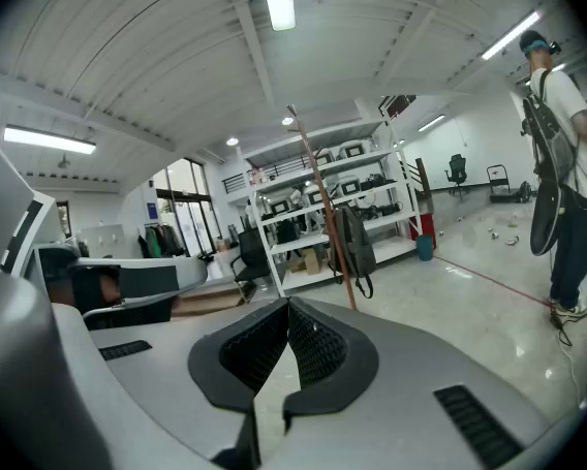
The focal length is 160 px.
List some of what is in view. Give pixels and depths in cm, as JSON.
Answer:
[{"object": "backpack", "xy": [354, 243], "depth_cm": 83.8}]

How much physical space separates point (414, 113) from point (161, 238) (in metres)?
8.018

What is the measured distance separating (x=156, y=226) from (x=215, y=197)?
3962mm

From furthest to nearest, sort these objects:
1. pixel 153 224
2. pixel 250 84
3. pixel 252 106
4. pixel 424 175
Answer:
pixel 424 175, pixel 153 224, pixel 252 106, pixel 250 84

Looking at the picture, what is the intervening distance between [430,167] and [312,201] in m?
5.305

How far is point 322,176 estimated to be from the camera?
7.097ft

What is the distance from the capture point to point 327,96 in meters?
1.934

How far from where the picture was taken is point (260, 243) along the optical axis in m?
2.237

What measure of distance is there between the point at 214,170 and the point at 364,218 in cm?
698.1

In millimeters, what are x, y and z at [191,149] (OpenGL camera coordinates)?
(-1789, 1484, -2193)

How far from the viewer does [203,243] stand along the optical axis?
222.57 inches

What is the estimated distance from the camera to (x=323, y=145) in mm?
2031

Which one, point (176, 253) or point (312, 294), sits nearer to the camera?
point (312, 294)

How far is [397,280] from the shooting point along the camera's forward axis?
151.8cm

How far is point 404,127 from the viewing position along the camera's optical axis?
401.0 centimetres

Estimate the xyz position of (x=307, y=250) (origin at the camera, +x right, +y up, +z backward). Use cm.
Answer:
(16.9, -18.8, -188.0)

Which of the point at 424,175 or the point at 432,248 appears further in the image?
the point at 424,175

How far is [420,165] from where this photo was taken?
3.724m
